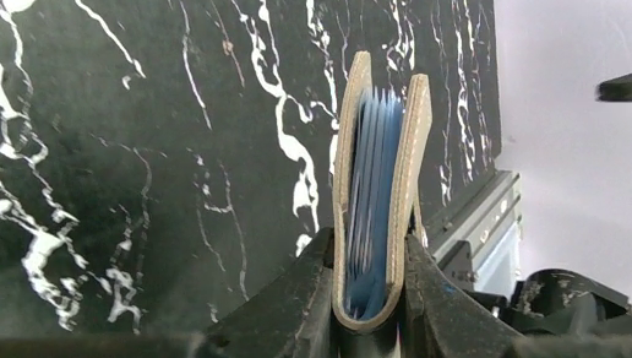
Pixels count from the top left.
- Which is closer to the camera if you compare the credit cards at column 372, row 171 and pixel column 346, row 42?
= credit cards at column 372, row 171
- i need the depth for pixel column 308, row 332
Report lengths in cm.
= 8.6
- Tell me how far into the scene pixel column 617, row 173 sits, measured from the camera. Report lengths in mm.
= 573
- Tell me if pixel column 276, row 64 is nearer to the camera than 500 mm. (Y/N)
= Y.
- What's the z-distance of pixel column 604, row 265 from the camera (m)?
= 0.617
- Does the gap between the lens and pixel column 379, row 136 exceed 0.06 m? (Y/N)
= Y.
